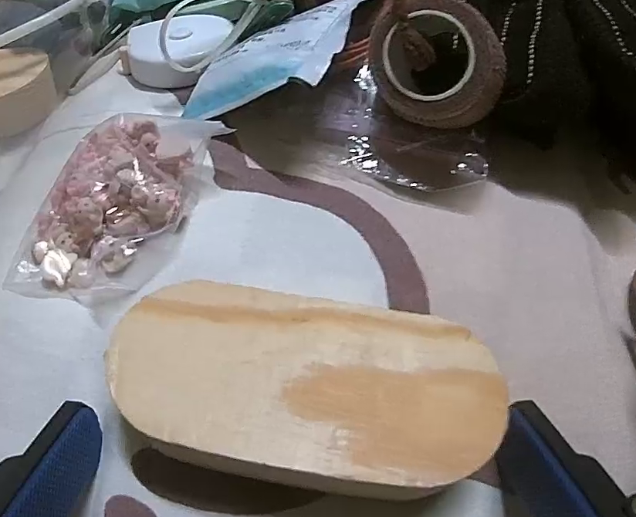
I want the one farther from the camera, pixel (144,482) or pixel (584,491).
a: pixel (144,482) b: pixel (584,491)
a

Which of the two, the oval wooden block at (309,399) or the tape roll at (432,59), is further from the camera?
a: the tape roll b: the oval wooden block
a

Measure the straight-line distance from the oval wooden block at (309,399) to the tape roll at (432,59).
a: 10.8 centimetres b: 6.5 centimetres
a

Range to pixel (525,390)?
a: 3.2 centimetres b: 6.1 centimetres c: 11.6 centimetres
c

